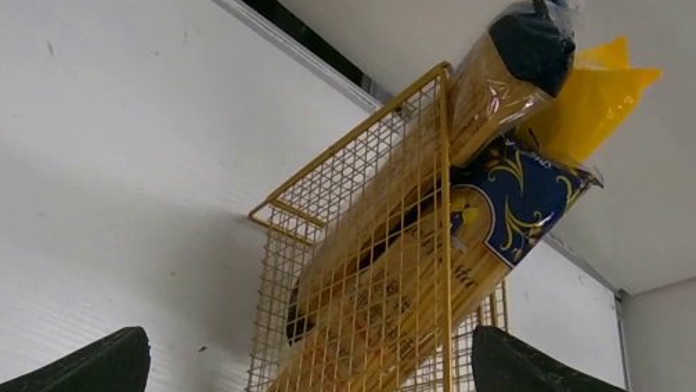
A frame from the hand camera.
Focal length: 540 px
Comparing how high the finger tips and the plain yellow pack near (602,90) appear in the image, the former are lower.
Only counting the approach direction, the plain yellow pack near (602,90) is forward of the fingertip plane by 20 cm.
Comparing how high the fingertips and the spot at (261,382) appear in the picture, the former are higher.
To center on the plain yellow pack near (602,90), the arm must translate right.
